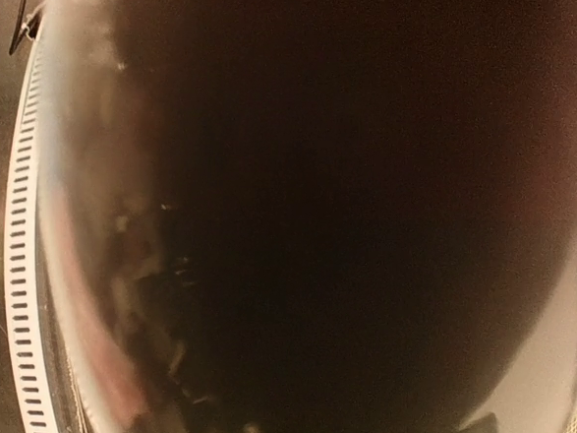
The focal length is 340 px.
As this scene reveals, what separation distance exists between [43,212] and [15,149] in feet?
0.274

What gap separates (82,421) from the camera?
211 millimetres

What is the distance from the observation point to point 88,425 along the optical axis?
212 mm

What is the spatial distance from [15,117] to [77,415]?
0.988 ft

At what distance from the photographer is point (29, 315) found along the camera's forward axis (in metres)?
0.225

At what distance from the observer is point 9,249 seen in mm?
234

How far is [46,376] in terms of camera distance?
214 mm

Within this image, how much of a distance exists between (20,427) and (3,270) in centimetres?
14.8

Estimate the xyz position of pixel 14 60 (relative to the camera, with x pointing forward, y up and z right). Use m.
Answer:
(0.279, 0.189, -0.326)

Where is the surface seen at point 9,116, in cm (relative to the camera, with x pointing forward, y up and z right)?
(26.3, 10.9, -29.8)

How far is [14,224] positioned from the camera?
242 millimetres

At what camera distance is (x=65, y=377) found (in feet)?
0.717

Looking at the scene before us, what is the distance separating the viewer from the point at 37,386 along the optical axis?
21.0 centimetres

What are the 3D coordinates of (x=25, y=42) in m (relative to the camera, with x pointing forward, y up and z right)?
(0.287, 0.216, -0.321)

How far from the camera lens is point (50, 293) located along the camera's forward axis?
0.234 m
